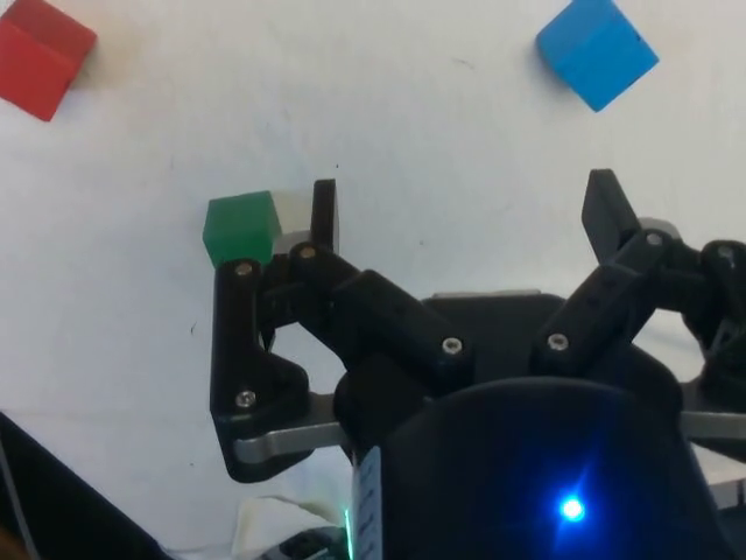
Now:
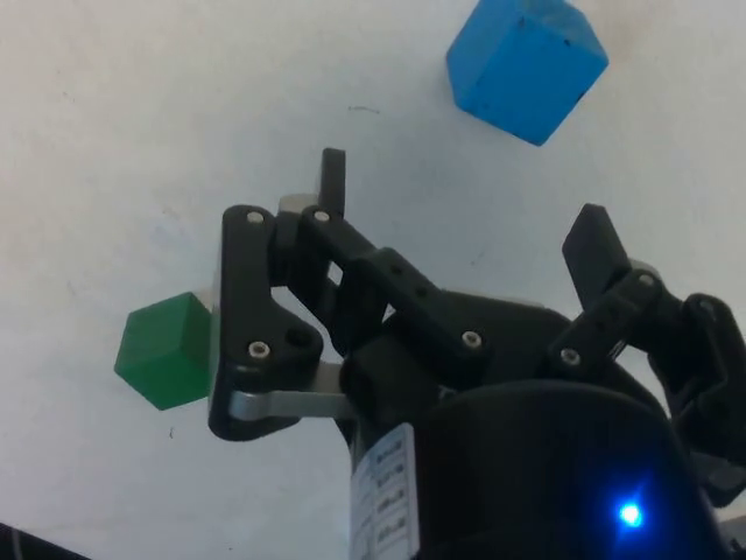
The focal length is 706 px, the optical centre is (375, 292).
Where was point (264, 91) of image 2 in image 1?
[397, 30]
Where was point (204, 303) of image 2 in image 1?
[275, 204]
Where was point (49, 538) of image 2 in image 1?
[23, 424]
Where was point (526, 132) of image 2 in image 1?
[591, 97]
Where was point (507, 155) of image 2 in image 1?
[551, 127]
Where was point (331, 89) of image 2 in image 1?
[446, 41]
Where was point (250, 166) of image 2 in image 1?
[362, 89]
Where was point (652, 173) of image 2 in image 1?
[644, 166]
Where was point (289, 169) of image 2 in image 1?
[390, 99]
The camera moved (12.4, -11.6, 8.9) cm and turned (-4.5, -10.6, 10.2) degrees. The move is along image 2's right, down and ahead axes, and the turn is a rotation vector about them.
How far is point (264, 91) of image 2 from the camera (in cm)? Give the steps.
In image 1: (397, 30)
Lens distortion: small
Corrected for the turn = (397, 30) rotated by (4.5, 10.6, -10.2) degrees = (477, -52)
Parallax in x = 477 − 264 = 213 px
Pixels from centre = 477 − 375 = 102 px
Depth = (focal length × move right − pixels from centre × move ahead) ÷ parallax = (706 × 12.4 − 102 × 8.9) ÷ 213 = (8754.4 − 907.8) ÷ 213 = 7846.6 ÷ 213 = 36.8 cm
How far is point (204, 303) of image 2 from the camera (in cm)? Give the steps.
In image 1: (275, 204)
Lens distortion: small
Corrected for the turn = (275, 204) rotated by (4.5, 10.6, -10.2) degrees = (386, 156)
Parallax in x = 386 − 204 = 182 px
Pixels from centre = 386 − 375 = 11 px
Depth = (focal length × move right − pixels from centre × move ahead) ÷ parallax = (706 × 12.4 − 11 × 8.9) ÷ 182 = (8754.4 − 97.9) ÷ 182 = 8656.5 ÷ 182 = 47.6 cm
